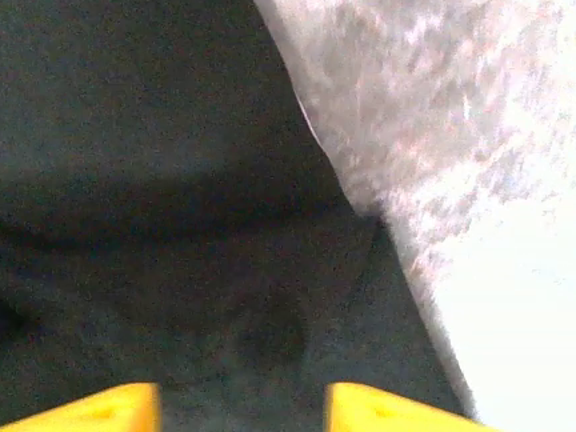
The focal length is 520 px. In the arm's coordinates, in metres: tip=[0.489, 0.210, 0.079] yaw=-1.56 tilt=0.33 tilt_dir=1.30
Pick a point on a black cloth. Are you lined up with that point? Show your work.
Black cloth: at (55, 110)
Where the gripper would land: (303, 281)
Offset right in the image ≈ -0.072 m
Offset up in the image ≈ 0.042 m
Image right, in the arm's axes = (cos(yaw), sin(yaw)) = (cos(-1.56), sin(-1.56)) = (0.011, -1.000)
Image up, in the arm's axes = (-sin(yaw), cos(yaw)) = (1.000, 0.011)
Move = offset right × image right + offset up × image up = -0.072 × (0.011, -1.000) + 0.042 × (1.000, 0.011) = (0.041, 0.072) m
Goal = tip + move = (0.489, 0.210) + (0.041, 0.072) = (0.530, 0.282) m
Distance to move = √(0.041² + 0.072²) = 0.083 m
Lined up (within 0.02 m)? 0.083 ≥ 0.02, so no
